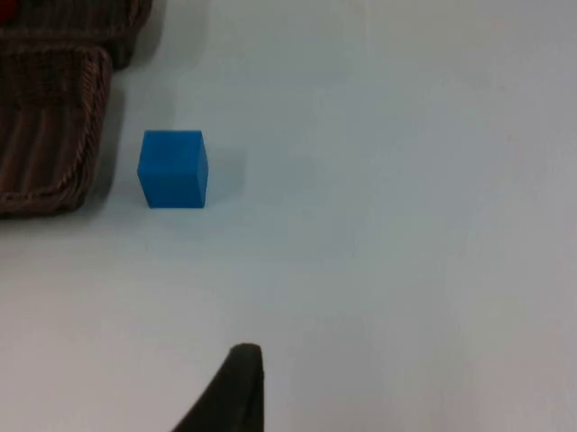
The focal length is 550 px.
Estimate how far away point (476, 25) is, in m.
0.645
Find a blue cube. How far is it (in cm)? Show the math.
Position in the image: (173, 166)
Opposite edges: (173, 131), (173, 207)
Apparent size = 207 - 131 = 76 px
Physical size: about 6.5 cm
Distance = focal length * physical size / apparent size = 550 * 6.5 / 76 = 47.0 cm
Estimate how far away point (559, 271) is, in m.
0.448
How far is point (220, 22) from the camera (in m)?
0.651
